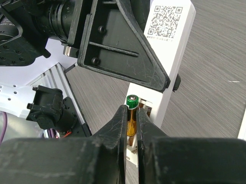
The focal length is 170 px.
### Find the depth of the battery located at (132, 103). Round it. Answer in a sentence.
Measured from the camera, the battery located at (132, 103) is 5 in away.

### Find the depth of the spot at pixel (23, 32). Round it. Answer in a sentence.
Measured from the camera, the spot at pixel (23, 32) is 8 in away.

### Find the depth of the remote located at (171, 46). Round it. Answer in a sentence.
Measured from the camera, the remote located at (171, 46) is 5 in away.

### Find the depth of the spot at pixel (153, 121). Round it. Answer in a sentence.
Measured from the camera, the spot at pixel (153, 121) is 5 in away.

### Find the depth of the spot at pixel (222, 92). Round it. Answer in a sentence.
Measured from the camera, the spot at pixel (222, 92) is 15 in away.

